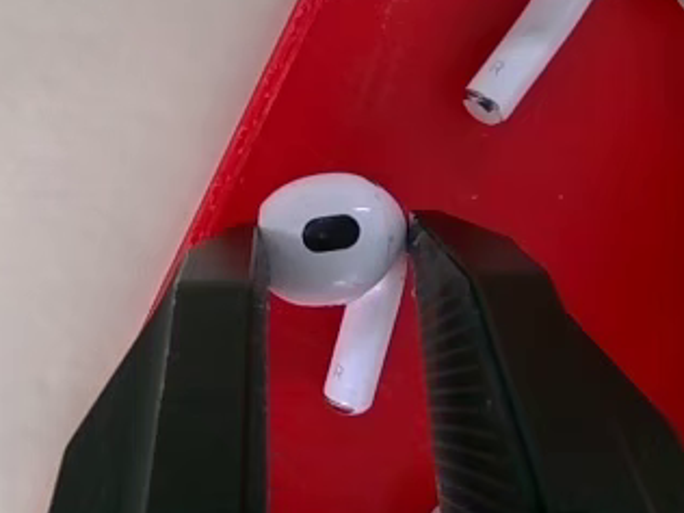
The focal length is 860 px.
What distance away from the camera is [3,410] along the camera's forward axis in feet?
0.37

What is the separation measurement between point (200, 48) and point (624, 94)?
0.06 metres

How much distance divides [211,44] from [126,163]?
0.063 feet

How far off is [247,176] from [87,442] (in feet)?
0.18

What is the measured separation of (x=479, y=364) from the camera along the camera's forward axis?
0.239 feet

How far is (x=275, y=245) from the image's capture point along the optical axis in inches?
4.09

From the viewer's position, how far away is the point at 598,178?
0.430ft

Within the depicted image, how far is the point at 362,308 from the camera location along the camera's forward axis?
0.389 ft

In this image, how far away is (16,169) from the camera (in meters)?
0.11

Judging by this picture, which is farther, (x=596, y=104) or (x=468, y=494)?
(x=596, y=104)

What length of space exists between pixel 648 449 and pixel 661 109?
3.12 inches

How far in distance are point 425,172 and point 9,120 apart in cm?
5.7

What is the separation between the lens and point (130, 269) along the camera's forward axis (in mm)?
112

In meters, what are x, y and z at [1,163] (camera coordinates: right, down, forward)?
(-0.044, -0.012, 0.106)

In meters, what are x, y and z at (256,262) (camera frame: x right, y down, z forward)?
(-0.009, 0.001, 0.090)

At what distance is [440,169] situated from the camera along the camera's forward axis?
0.404 feet

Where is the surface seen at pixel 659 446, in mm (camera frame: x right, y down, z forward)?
(24, 14, 66)

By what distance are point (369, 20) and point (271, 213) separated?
31mm

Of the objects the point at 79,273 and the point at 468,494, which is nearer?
the point at 468,494

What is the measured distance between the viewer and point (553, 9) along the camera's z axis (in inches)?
4.54
